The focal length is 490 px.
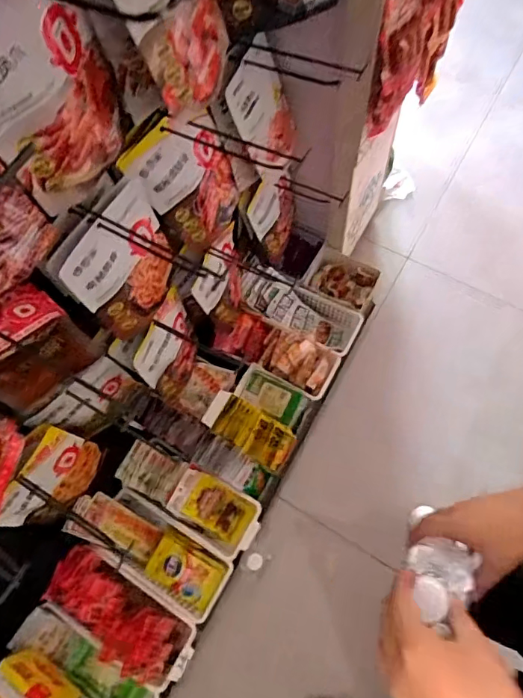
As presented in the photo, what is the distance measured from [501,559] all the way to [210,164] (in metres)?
0.681

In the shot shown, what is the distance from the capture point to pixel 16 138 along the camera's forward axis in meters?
0.482

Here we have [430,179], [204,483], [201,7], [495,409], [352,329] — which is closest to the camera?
[201,7]

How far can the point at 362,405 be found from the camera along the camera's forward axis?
4.693 feet

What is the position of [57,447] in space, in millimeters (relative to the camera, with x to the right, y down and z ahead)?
(-345, 164, 854)

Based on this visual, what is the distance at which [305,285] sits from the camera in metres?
1.259

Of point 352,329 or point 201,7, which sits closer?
point 201,7

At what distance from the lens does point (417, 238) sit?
5.566 ft

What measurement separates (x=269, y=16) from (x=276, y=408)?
29.75 inches

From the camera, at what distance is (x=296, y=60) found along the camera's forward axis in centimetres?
69.9

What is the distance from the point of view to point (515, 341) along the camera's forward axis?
1.419m

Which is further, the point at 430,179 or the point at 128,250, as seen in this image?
the point at 430,179

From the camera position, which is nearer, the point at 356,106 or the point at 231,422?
the point at 356,106

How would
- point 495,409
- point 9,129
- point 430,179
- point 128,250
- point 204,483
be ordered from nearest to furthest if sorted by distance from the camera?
point 9,129, point 128,250, point 204,483, point 495,409, point 430,179

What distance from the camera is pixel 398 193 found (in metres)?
1.573

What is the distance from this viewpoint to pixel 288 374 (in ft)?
3.776

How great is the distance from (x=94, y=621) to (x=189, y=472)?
1.054 ft

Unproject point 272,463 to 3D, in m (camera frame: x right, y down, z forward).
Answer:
(0.024, 0.243, 1.079)

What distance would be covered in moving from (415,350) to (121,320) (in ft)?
3.084

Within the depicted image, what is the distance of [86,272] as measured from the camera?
669mm

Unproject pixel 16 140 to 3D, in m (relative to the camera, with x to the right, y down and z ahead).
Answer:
(-0.247, -0.211, 0.484)

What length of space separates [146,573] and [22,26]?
3.216 ft

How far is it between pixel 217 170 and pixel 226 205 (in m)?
0.063
